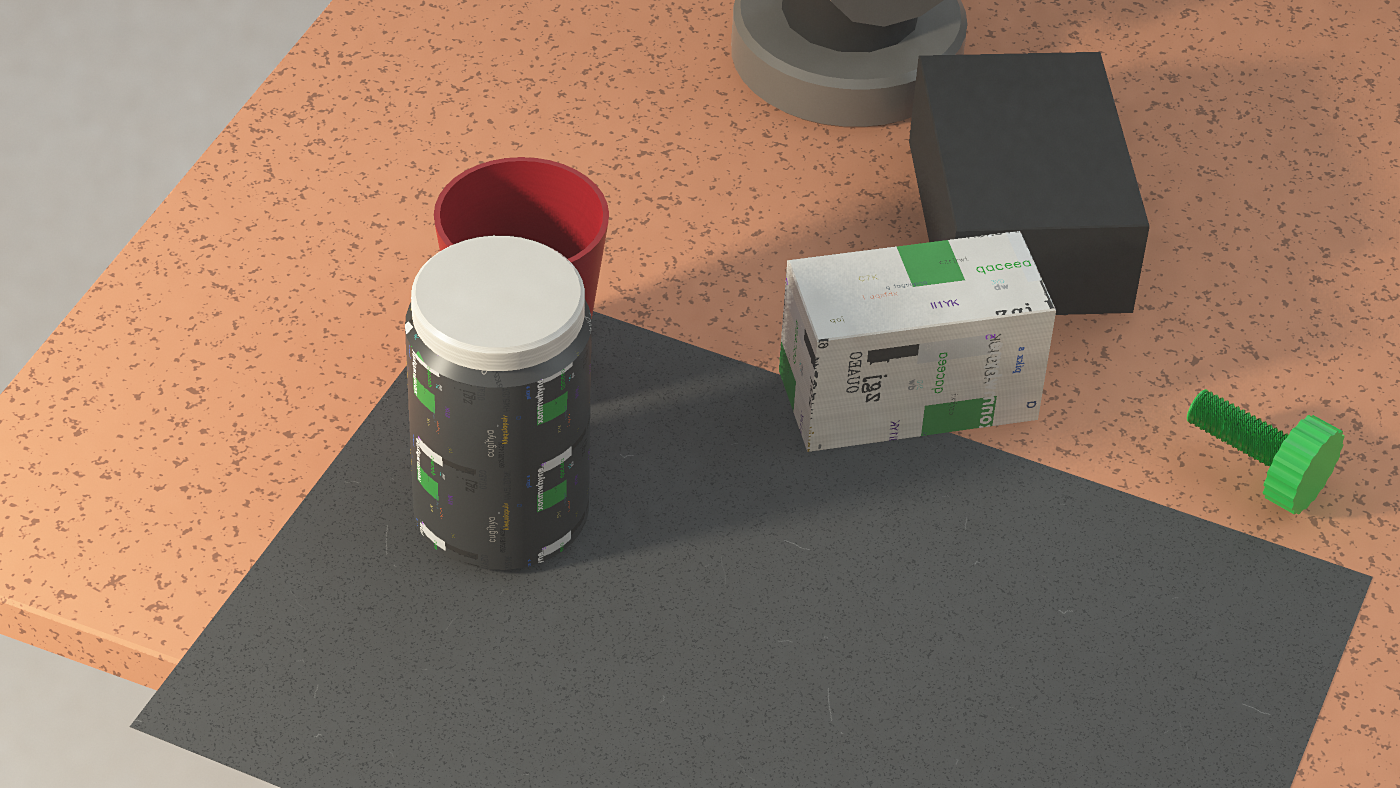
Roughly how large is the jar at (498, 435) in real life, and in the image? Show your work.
True span ≈ 16.4 cm
Endpoints: (498, 236), (498, 569)
Apparent span = 569 − 236 = 333 px
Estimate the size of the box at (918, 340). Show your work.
True span ≈ 14.1 cm
Endpoints: (780, 358), (1053, 323)
Apparent span = √((1053 − 780)² + (358 − 323)²) = 275 px
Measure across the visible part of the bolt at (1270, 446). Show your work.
True span ≈ 7.6 cm
Endpoints: (1193, 402), (1327, 478)
Apparent span = √((1327 − 1193)² + (478 − 402)²) = 154 px
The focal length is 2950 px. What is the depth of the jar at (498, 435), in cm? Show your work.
Depth = focal length × true span ÷ apparent span = 2950 × 16.4 ÷ 333 = 145.3 cm
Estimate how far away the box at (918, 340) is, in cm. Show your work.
Depth = focal length × true span ÷ apparent span = 2950 × 14.1 ÷ 275 = 151.3 cm
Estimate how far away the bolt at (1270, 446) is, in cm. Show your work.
Depth = focal length × true span ÷ apparent span = 2950 × 7.6 ÷ 154 = 145.6 cm
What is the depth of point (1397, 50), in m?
1.758
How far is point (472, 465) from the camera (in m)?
1.380
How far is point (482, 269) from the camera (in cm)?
136.9
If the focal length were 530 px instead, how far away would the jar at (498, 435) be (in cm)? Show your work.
Depth = focal length × true span ÷ apparent span = 530 × 16.4 ÷ 333 = 26.1 cm
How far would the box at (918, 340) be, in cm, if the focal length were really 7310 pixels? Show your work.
Depth = focal length × true span ÷ apparent span = 7310 × 14.1 ÷ 275 = 374.8 cm
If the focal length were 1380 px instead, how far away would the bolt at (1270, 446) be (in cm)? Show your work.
Depth = focal length × true span ÷ apparent span = 1380 × 7.6 ÷ 154 = 68.1 cm
